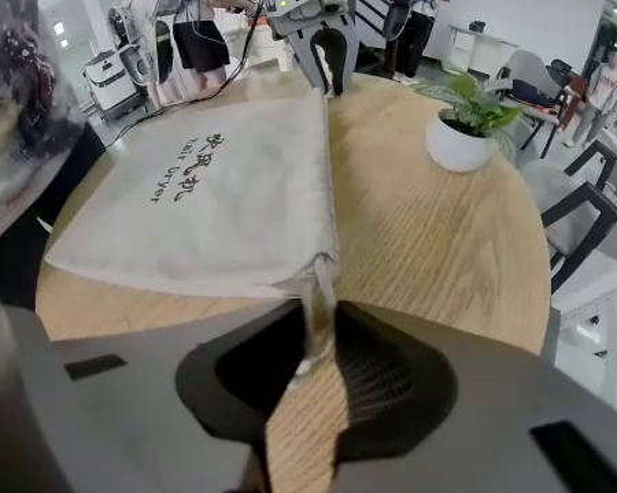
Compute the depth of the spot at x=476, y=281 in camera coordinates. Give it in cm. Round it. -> Around 11 centimetres.
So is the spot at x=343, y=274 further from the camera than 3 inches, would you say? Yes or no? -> Yes.
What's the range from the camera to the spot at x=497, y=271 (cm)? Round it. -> 11 centimetres.
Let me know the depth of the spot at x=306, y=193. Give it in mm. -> That's 142 millimetres.
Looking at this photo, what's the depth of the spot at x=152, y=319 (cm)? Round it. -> Somewhere near 12 centimetres.
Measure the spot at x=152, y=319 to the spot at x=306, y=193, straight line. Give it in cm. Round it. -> 13 centimetres or so.
